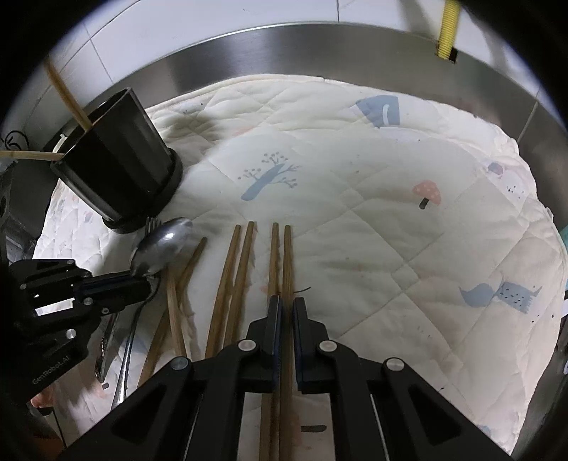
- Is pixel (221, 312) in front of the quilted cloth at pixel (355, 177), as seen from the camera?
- Yes.
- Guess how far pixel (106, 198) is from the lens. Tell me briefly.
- Pixel (106, 198) sits 13.8 centimetres from the camera.
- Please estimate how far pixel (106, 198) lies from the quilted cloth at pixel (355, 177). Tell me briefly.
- Pixel (106, 198) and the quilted cloth at pixel (355, 177) sit about 21.5 centimetres from each other.
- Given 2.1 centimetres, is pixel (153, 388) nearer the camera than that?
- No.
